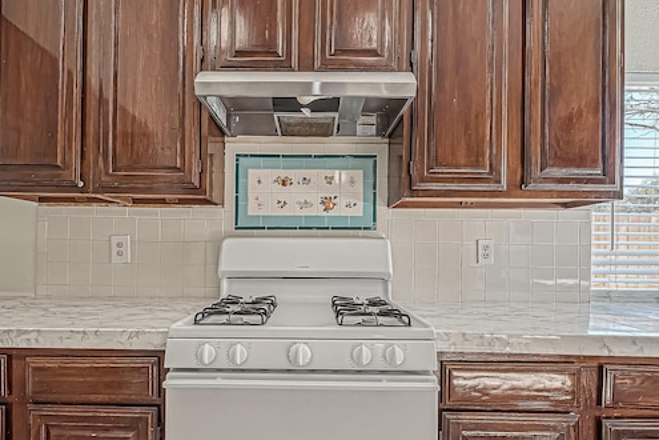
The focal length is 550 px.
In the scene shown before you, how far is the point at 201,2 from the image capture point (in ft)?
6.21

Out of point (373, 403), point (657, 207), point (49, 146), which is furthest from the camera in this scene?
point (657, 207)

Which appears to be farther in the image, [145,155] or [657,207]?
[657,207]

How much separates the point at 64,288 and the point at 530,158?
187cm

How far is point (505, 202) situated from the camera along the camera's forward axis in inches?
83.8

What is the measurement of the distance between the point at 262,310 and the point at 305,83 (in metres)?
0.73

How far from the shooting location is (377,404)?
1563mm

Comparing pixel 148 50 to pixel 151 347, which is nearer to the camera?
pixel 151 347

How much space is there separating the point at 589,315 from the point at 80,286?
196 centimetres

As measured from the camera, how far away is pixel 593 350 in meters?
1.63

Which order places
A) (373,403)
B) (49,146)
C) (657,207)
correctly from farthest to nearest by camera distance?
(657,207) → (49,146) → (373,403)

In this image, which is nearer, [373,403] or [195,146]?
[373,403]

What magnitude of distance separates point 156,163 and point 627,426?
1.66 m

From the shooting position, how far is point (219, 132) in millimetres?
2094

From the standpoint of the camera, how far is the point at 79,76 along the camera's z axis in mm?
1869

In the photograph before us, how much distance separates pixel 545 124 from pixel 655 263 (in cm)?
92

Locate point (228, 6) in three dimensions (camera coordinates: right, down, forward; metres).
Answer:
(-0.35, -0.74, 1.90)

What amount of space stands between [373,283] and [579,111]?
954mm

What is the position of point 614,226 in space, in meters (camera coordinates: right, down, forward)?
(1.20, 0.02, 2.40)

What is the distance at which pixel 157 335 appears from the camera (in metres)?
1.59

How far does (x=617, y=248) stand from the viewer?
240 cm

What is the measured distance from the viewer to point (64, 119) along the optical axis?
6.12 ft

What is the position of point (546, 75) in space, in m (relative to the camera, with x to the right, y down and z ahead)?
(0.74, -0.49, 1.93)
